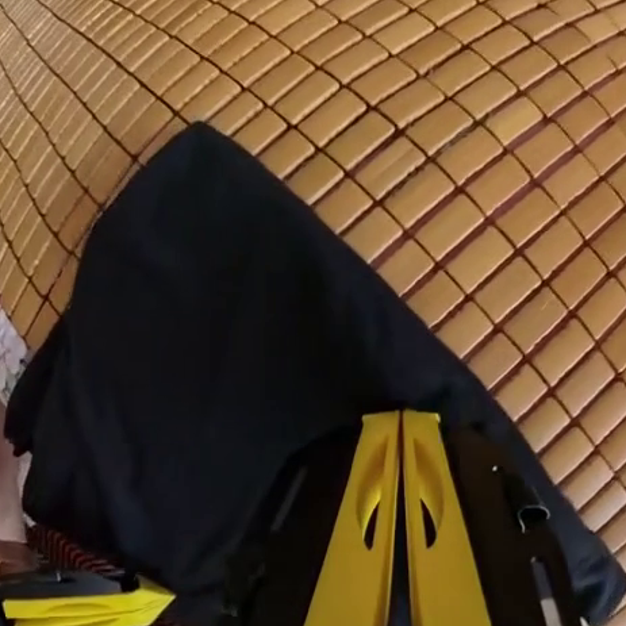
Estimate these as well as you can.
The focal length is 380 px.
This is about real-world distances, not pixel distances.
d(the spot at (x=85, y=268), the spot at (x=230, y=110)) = 131 mm
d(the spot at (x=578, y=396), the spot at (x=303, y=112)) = 228 mm
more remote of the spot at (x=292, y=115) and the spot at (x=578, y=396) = the spot at (x=292, y=115)
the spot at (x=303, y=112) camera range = 218 mm
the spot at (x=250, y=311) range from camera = 202 mm
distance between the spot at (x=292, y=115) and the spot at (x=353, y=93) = 37 mm
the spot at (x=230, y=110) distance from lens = 229 mm
